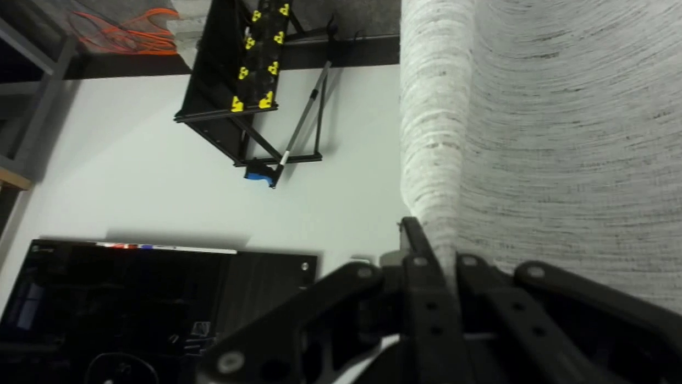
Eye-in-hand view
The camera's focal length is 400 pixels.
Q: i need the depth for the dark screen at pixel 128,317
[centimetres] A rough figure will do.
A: Maybe 160 centimetres.
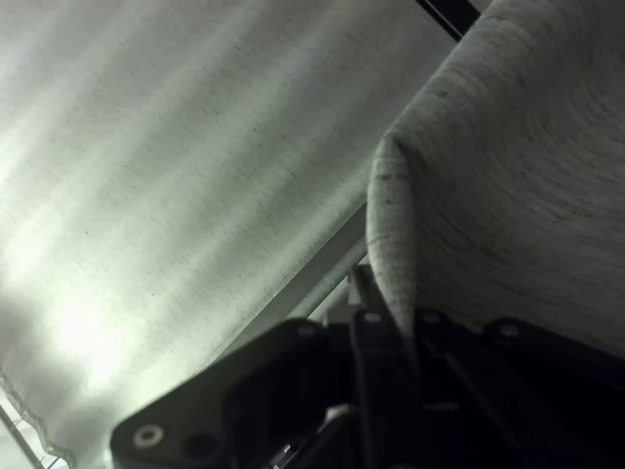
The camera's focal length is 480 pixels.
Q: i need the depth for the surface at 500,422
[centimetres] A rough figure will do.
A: Maybe 8 centimetres.
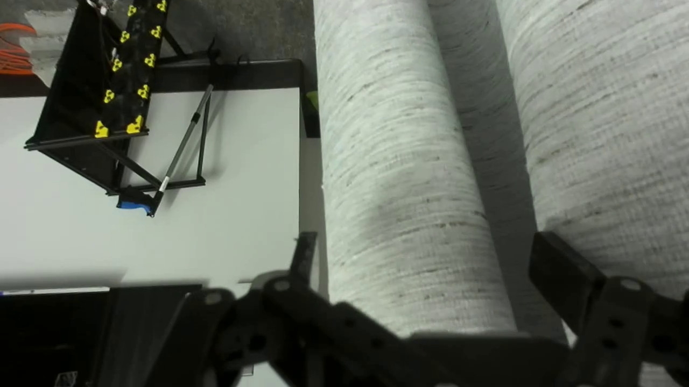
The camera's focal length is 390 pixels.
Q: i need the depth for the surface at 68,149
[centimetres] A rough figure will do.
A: Maybe 149 centimetres.
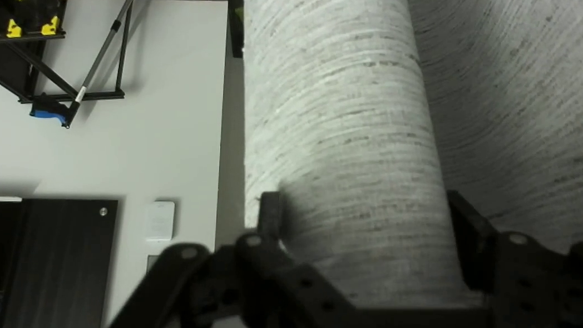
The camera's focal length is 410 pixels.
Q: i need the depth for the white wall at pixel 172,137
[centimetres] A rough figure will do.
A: Maybe 158 centimetres.
